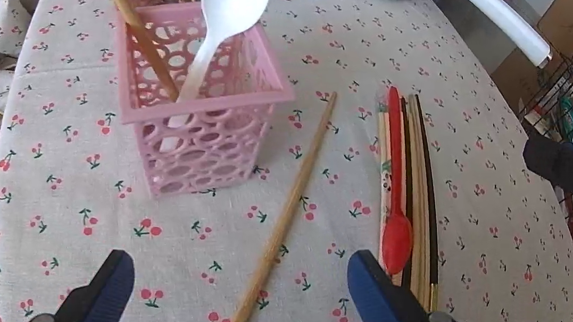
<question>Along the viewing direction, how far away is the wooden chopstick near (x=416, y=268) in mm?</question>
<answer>208 millimeters</answer>
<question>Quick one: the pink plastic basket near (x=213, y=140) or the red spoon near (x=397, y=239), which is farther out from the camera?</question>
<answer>the red spoon</answer>
